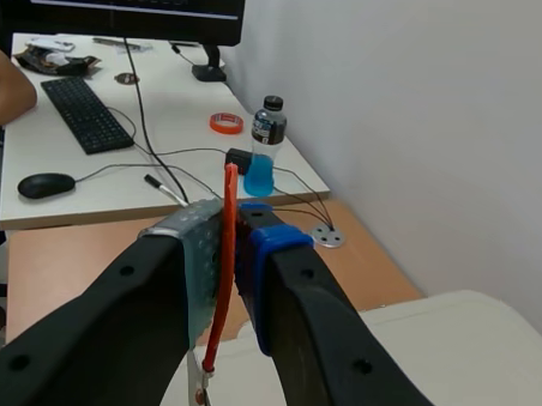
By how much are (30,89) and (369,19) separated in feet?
2.776

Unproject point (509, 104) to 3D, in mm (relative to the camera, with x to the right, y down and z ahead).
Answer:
(349, -144, 680)

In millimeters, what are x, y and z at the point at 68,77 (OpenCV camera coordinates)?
(-578, -360, 1345)

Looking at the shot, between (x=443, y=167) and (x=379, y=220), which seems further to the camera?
(x=379, y=220)

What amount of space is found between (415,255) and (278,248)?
33.53 inches

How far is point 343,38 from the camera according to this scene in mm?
1035

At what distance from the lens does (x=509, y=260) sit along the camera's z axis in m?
0.710

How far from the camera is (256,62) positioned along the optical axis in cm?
146.6

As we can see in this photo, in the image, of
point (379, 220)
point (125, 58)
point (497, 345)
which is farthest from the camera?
point (125, 58)

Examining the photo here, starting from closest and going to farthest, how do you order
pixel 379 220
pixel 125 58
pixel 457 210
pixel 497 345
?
pixel 497 345 < pixel 457 210 < pixel 379 220 < pixel 125 58

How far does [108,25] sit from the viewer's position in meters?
1.213

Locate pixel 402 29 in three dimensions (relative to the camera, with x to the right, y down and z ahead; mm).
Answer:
(244, -323, 868)

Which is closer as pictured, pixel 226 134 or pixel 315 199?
pixel 315 199

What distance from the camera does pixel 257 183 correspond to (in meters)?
1.047

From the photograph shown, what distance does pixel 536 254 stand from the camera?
66.7 cm

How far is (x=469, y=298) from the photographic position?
22.50 inches

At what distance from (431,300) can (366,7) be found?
2.131 feet

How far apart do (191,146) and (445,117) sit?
620mm

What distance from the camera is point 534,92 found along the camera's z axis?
64.3cm

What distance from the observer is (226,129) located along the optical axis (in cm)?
126.0

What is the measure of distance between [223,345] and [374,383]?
41.7 centimetres

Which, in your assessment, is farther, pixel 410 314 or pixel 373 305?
pixel 373 305

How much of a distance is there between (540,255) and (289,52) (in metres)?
0.845
